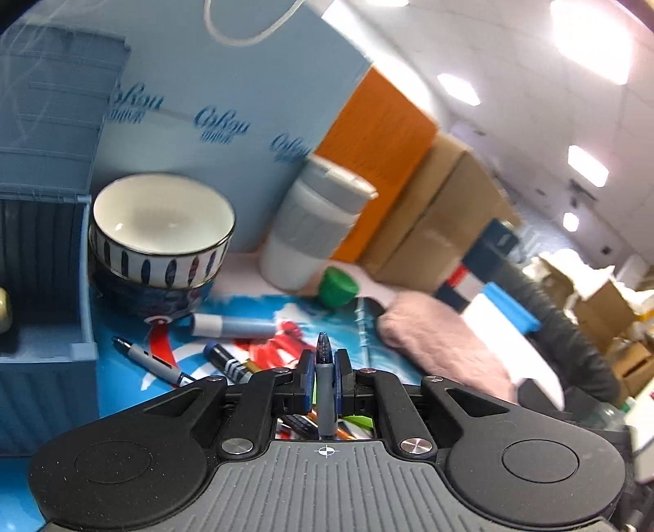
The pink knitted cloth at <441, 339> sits fifteen inches from the camera.
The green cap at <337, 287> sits fourteen inches from the camera.
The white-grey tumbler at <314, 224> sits twelve inches from the camera.
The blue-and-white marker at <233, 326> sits nine inches from the camera.
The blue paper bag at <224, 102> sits eight inches from the camera.
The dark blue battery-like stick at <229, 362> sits eight inches from the camera.
